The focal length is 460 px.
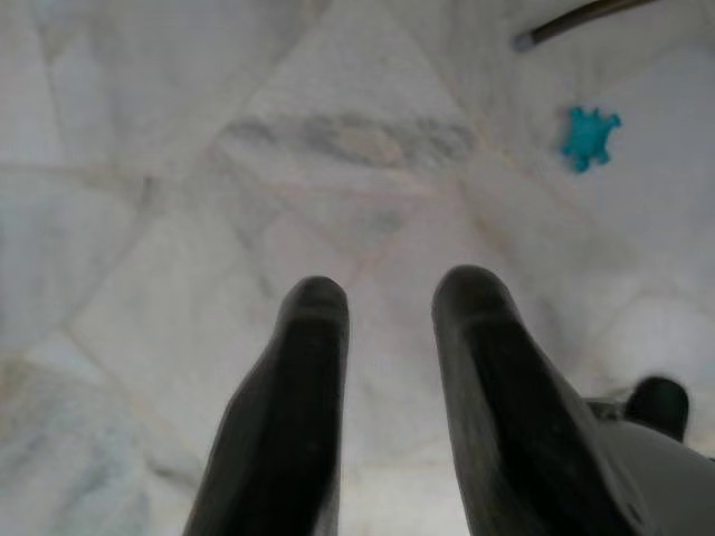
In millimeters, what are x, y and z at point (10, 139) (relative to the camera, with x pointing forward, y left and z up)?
(805, 629, 235)

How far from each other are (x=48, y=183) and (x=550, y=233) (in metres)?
0.815

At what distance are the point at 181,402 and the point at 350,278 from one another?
12.39 inches

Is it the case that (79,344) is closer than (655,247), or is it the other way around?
(655,247)

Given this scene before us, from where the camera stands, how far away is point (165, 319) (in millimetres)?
692

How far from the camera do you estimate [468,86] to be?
0.660m

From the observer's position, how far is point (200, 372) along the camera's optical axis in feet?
2.225

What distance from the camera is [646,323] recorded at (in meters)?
0.610

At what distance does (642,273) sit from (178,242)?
671 millimetres

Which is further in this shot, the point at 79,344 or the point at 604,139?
the point at 79,344

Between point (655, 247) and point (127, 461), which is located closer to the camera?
point (655, 247)

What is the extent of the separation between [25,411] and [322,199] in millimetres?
572

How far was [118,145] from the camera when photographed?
74.2 centimetres

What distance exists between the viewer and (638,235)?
61.7 cm

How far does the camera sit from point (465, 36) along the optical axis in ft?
2.190

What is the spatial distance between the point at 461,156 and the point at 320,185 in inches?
8.29

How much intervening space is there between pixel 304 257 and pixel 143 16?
1.774 ft

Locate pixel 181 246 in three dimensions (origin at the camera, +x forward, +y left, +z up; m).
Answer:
(0.698, 0.279, 0.037)

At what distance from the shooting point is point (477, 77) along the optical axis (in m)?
0.659

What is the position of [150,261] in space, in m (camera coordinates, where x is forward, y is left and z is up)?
(0.703, 0.330, 0.013)

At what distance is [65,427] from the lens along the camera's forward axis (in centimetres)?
69.7
